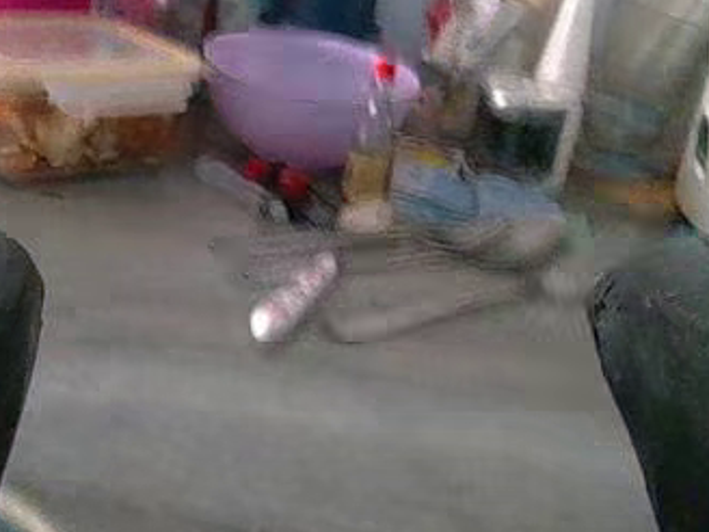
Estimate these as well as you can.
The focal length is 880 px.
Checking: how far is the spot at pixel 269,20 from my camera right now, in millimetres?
About 655 mm.
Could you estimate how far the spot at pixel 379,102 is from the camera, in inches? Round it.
About 20 in.
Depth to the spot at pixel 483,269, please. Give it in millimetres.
About 453 mm.
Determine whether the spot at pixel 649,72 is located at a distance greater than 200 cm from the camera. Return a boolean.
False
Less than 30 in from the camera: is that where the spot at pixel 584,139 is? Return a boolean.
True
